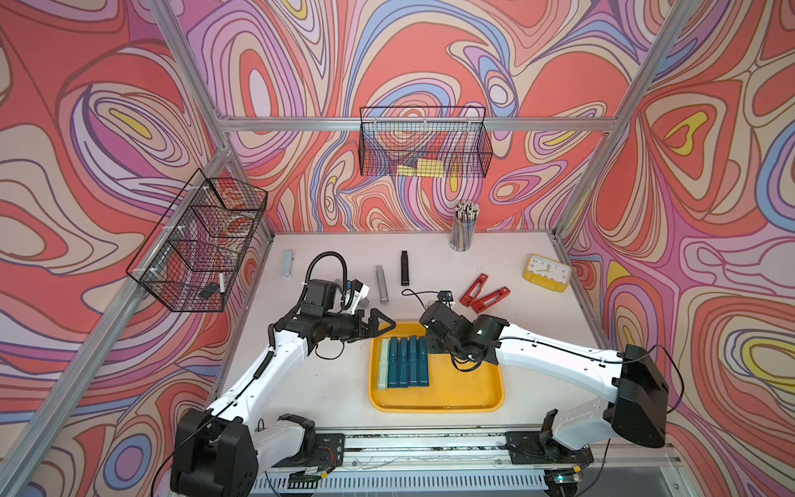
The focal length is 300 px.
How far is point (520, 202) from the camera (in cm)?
116.2
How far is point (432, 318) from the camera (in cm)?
60.5
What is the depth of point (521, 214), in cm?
122.1
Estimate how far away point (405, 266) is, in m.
1.089
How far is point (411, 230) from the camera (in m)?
1.271
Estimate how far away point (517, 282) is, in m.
1.076
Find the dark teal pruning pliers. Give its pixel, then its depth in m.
(393, 344), 0.899 m
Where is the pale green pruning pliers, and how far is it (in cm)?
(384, 345), 89.9 cm
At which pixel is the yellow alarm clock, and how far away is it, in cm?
(543, 272), 107.1 cm
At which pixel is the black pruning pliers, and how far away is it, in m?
(405, 282), 1.045 m
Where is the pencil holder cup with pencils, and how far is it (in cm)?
(467, 212), 103.8 cm
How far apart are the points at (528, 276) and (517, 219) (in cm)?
28.2
